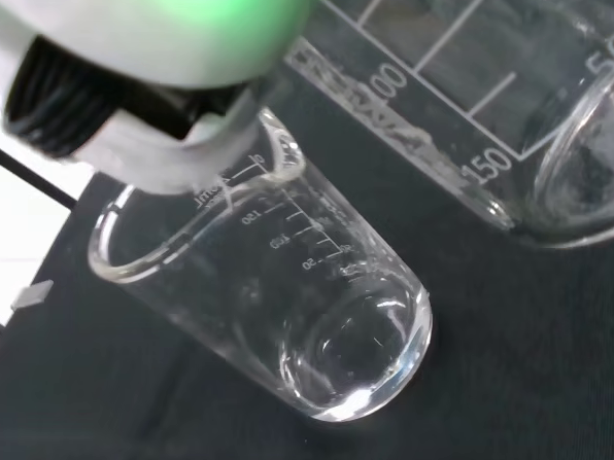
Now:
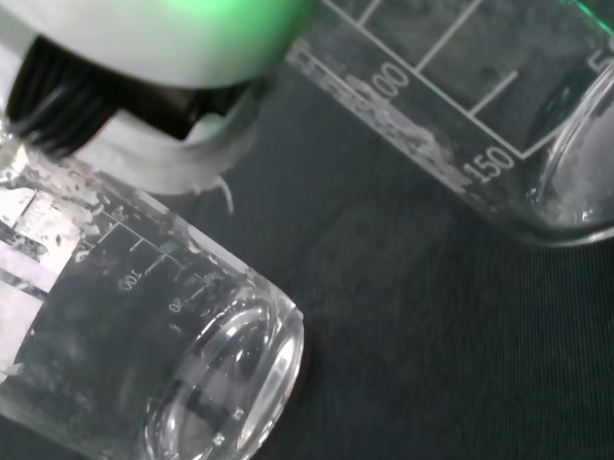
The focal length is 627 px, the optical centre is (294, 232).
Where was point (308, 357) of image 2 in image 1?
[437, 331]
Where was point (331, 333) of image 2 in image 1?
[458, 315]
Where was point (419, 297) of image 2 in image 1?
[546, 305]
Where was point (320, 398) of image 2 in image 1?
[454, 366]
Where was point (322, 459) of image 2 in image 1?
[463, 414]
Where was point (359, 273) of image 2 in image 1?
[481, 268]
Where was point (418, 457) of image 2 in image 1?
[554, 427]
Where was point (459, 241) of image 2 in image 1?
[583, 266]
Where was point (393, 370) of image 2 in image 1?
[525, 358]
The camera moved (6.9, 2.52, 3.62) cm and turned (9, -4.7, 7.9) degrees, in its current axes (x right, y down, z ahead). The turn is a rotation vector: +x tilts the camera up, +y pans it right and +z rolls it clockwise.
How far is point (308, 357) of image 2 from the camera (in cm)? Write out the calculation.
Same point in image 1: (437, 331)
Lens distortion: small
Corrected for the turn = (437, 331) rotated by (-9, 4.7, -7.9) degrees = (519, 413)
Disparity in x = 519 − 308 = 211 px
Pixels from centre = 519 − 294 = 225 px
Depth = (focal length × move right − pixels from centre × move ahead) ÷ disparity = (627 × 6.9 − 225 × 3.62) ÷ 211 = (4326.3 − 814.5) ÷ 211 = 3511.8 ÷ 211 = 16.6 cm
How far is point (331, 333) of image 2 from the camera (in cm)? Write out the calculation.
Same point in image 1: (458, 315)
Lens distortion: small
Corrected for the turn = (458, 315) rotated by (-9, 4.7, -7.9) degrees = (538, 393)
Disparity in x = 538 − 331 = 207 px
Pixels from centre = 538 − 294 = 244 px
Depth = (focal length × move right − pixels from centre × move ahead) ÷ disparity = (627 × 6.9 − 244 × 3.62) ÷ 207 = (4326.3 − 883.28) ÷ 207 = 3443.02 ÷ 207 = 16.6 cm
